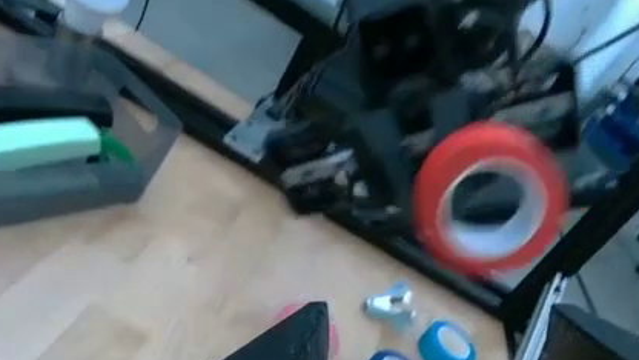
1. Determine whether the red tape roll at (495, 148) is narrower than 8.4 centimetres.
Yes.
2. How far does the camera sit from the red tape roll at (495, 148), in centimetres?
It's 19.7 centimetres away.
